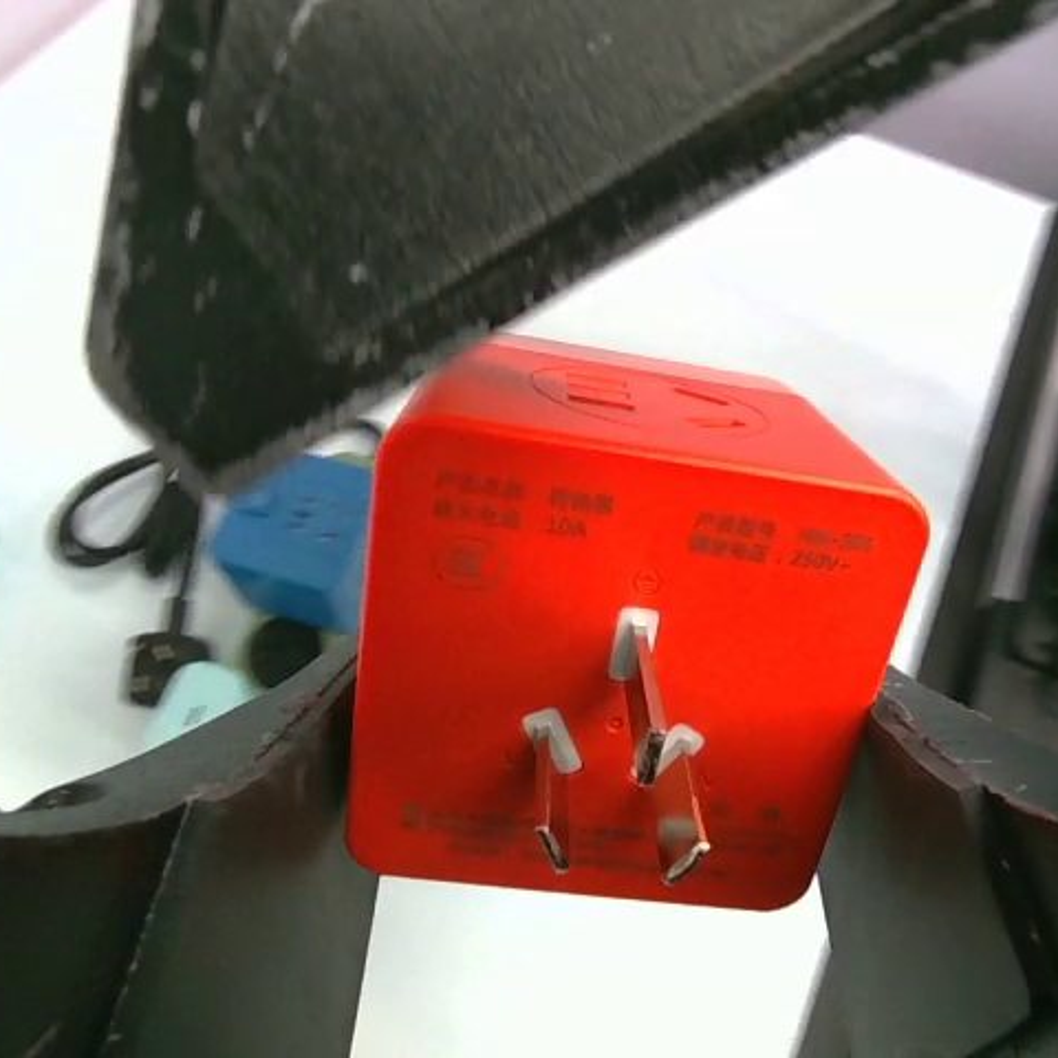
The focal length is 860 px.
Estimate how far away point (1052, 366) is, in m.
0.553
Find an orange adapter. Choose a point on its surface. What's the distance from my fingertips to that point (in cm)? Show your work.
Where the fingertips would meet: pixel (600, 638), depth ≈ 14.9 cm
Orange adapter: pixel (640, 567), depth ≈ 9.6 cm
Ahead = object depth - fingertip depth = 9.6 - 14.9 = -5.3 cm
Right of the fingertips ≈ 0.5 cm
Down from the fingertips ≈ -1.4 cm
Straight-line distance = √(ahead² + right² + down²) = √((-5.3)² + 0.5² + (-1.4)²) = 5.5 cm
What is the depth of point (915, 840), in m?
0.085
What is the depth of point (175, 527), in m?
0.434
